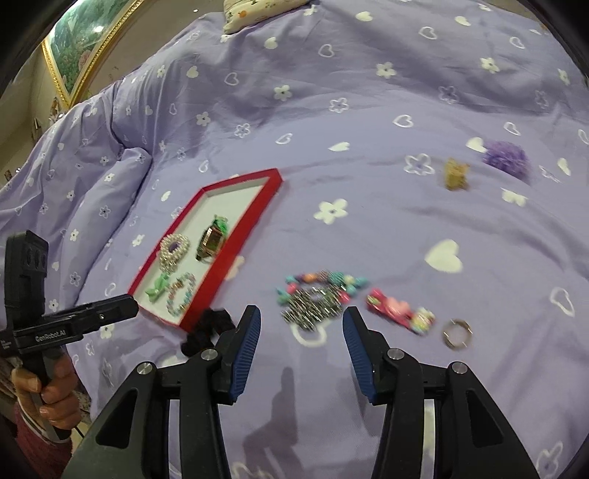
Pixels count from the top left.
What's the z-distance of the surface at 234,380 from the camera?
70 mm, roughly.

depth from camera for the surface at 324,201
It's 295 mm away.

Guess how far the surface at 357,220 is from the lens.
I'd estimate 252 mm.

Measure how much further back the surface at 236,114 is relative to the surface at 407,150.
Estimated 196 mm.

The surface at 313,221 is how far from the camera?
Roughly 278 mm from the viewpoint.

